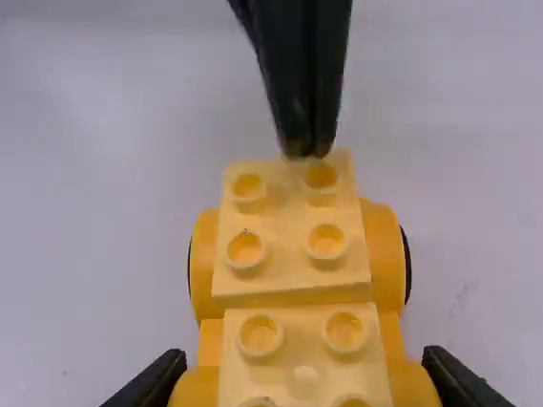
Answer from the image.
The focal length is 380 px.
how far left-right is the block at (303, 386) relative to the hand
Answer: 1 millimeter to the left
